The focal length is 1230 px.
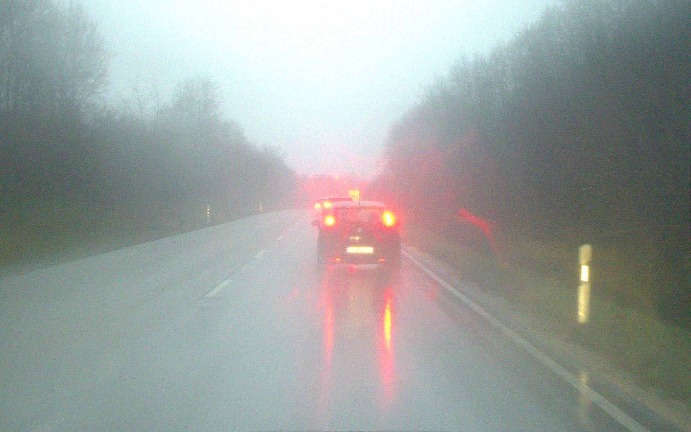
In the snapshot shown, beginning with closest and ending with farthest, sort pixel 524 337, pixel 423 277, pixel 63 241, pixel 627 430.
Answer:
1. pixel 627 430
2. pixel 524 337
3. pixel 423 277
4. pixel 63 241

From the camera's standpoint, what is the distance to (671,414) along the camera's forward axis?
8977mm

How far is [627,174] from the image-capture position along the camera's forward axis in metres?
30.4

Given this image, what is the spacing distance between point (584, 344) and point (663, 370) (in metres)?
2.42

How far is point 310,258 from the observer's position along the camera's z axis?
23.3 m

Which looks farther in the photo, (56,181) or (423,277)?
(56,181)

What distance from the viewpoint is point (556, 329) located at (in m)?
14.4

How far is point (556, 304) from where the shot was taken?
17.7 metres

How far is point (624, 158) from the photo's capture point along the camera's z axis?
30.9 metres

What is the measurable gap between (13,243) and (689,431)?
2549cm

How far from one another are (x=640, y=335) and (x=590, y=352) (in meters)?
1.00

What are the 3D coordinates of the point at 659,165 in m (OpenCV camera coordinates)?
(6.49, -0.95, 25.28)

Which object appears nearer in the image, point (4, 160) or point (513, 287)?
point (513, 287)

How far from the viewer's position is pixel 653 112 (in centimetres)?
3018

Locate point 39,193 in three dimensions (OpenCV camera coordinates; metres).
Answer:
(-11.24, -0.67, 45.55)

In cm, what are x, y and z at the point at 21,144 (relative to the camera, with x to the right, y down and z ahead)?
(-1164, -242, 4461)

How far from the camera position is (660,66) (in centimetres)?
2840

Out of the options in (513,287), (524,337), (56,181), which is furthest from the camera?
(56,181)

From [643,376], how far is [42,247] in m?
25.9

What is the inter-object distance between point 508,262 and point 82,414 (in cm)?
1944

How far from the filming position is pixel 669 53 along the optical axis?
28609 millimetres

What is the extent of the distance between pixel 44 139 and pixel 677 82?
82.3 feet

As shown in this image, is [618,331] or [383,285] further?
[383,285]
